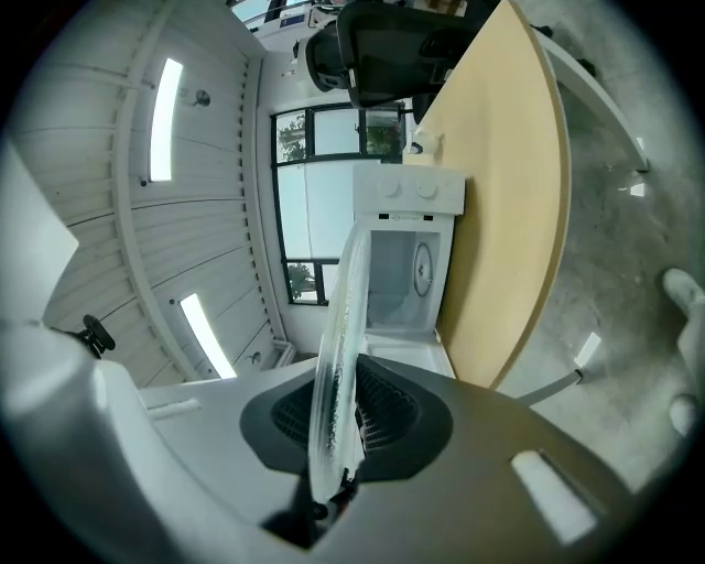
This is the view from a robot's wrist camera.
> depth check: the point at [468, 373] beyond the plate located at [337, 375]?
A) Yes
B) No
A
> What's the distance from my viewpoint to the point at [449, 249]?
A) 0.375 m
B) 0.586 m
A
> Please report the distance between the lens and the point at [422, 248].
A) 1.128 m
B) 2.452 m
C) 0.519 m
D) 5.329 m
C
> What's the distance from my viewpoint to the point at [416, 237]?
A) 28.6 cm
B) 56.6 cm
B
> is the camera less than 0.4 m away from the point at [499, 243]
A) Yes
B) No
A
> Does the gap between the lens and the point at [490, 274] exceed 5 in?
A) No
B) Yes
B
